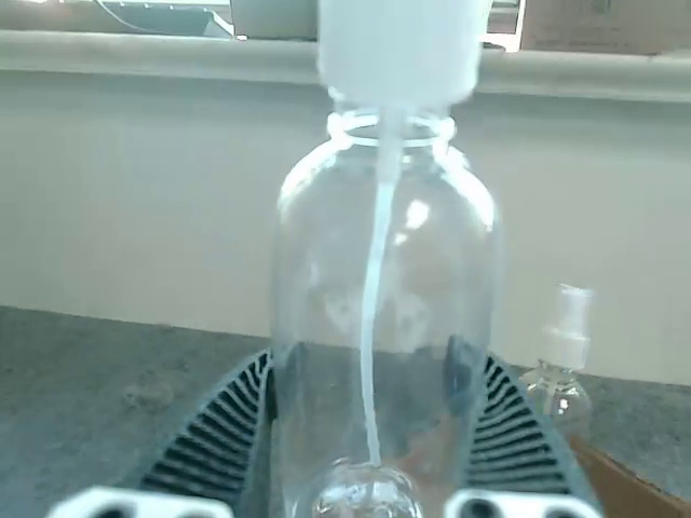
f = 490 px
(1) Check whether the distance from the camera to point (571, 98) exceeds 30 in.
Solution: Nope.
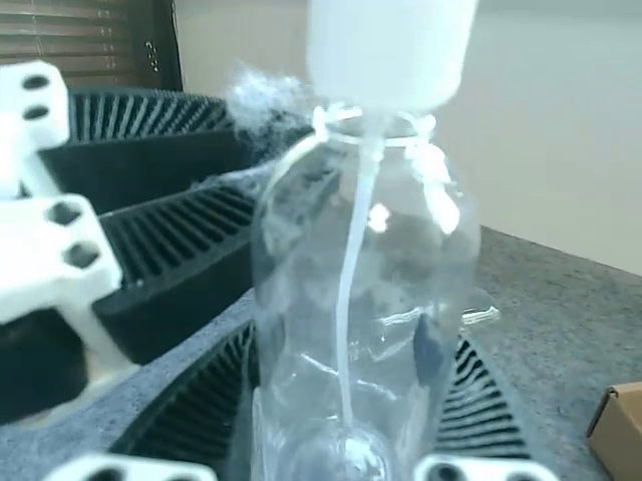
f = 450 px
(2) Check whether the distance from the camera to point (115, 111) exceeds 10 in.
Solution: Nope.
